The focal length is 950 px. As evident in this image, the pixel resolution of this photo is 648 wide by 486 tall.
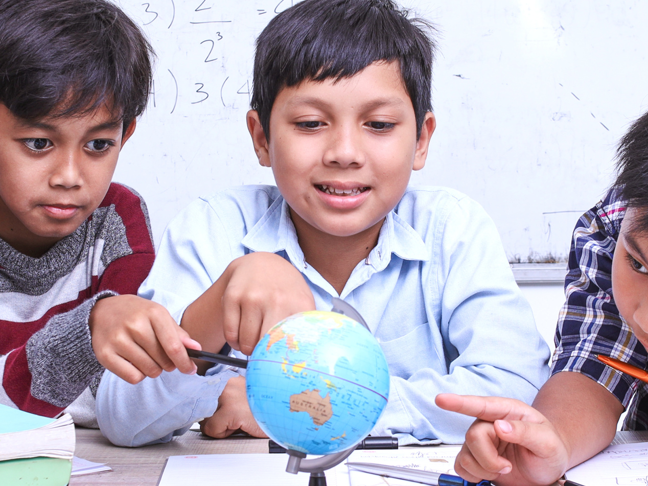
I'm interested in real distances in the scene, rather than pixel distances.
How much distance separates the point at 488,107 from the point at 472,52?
0.17m

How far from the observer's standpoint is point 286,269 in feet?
3.74

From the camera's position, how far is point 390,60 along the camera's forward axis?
5.05ft

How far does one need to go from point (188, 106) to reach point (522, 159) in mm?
1004

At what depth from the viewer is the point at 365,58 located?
4.95 feet

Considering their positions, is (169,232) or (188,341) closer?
(188,341)

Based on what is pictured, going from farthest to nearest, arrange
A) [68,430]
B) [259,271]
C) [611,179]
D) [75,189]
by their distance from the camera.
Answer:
[611,179], [75,189], [259,271], [68,430]

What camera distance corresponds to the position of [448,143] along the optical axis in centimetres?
286

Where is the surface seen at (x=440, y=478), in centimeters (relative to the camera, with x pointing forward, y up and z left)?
(106, -26, -13)

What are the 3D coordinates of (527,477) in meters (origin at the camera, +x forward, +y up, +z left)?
(1.04, -0.25, -0.22)

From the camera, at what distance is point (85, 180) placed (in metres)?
1.46

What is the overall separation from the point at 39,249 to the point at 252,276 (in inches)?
25.2

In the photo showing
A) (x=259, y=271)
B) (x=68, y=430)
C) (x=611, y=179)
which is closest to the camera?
(x=68, y=430)

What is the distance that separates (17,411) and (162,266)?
0.55m

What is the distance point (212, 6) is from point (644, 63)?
1280 mm

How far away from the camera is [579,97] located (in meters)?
2.87

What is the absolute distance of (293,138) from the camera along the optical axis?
1489 mm

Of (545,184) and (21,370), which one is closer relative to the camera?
(21,370)

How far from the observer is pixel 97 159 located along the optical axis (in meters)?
1.49

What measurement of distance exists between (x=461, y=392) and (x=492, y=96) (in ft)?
5.44

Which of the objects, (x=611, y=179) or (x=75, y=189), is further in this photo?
(x=611, y=179)

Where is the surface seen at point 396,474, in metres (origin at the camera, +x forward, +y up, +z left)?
(1.10, -0.27, -0.08)

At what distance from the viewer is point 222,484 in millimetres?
1054
